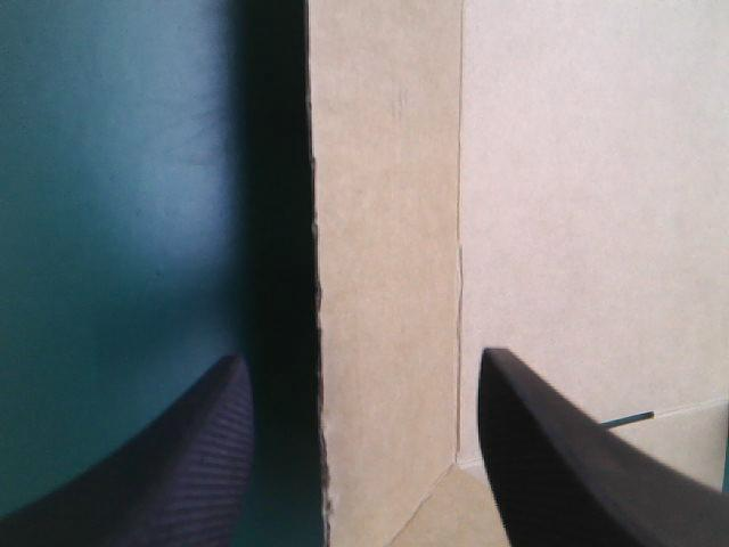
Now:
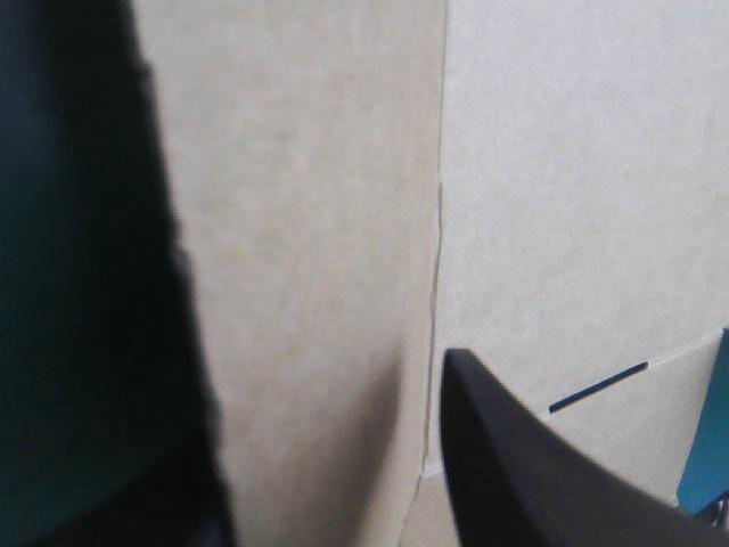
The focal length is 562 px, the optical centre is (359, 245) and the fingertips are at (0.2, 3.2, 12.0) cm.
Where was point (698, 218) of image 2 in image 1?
[683, 293]
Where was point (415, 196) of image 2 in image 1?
[438, 245]
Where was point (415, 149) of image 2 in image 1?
[437, 218]
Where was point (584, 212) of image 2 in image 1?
[574, 278]
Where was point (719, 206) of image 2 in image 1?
[701, 286]
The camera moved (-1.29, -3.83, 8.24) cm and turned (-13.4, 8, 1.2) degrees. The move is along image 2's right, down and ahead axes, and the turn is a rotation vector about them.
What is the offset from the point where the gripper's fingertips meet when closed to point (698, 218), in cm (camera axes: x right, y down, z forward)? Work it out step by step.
In image 1: (683, 293)
Lens distortion: small
Without the rotation = (683, 293) rotated by (13.4, -8, -1.2) degrees = (587, 156)
Parallax in x = 587 - 698 = -111 px
Pixels from centre = 587 - 359 = 228 px
Depth = (focal length * move right - pixels from centre * move ahead) / parallax = (562 * (-1.29) - 228 * 8.24) / (-111) = (-724.98 - 1878.72) / (-111) = -2603.7 / (-111) = 23.5 cm
Right of the camera ≈ 14.0 cm
Down from the camera ≈ -1.1 cm
Offset = (right, down, depth) - fingertips = (14.0, -1.1, 23.5) - (0.2, 3.2, 12.0) = (13.8, -4.3, 11.5) cm
Between the fingers? no
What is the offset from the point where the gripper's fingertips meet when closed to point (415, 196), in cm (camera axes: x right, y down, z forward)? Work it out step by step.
In image 1: (438, 245)
Lens distortion: small
Without the rotation = (438, 245) rotated by (13.4, -8, -1.2) degrees = (358, 111)
Parallax in y = 111 - 196 = -85 px
Pixels from centre = 111 - 245 = -134 px
Depth = (focal length * move down - pixels from centre * move ahead) / parallax = (562 * (-3.83) - (-134) * 8.24) / (-85) = (-2152.46 - (-1104.16)) / (-85) = -1048.3 / (-85) = 12.3 cm
Right of the camera = (x - centre x) * depth / focal length = (415 - 359) * 12.3 / 562 = 1.2 cm
Down from the camera = (y - centre y) * depth / focal length = (196 - 245) * 12.3 / 562 = -1.1 cm
Offset = (right, down, depth) - fingertips = (1.2, -1.1, 12.3) - (0.2, 3.2, 12.0) = (1.0, -4.3, 0.3) cm
Between the fingers? no
